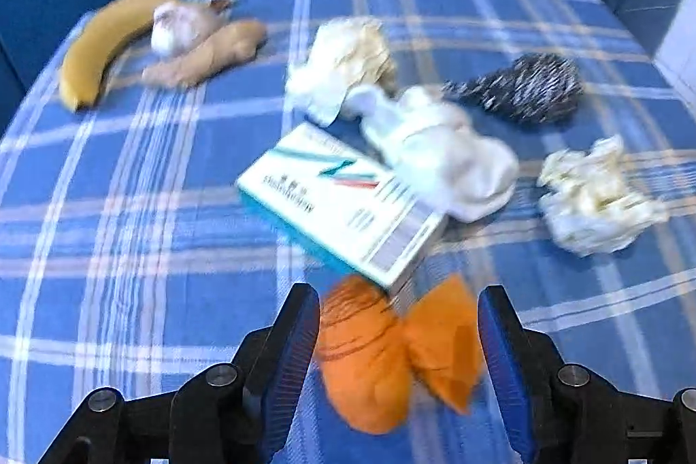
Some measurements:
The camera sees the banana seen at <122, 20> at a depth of 26.6 centimetres.
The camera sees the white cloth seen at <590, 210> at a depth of 17.0 centimetres.
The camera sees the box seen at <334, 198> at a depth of 18.6 centimetres.
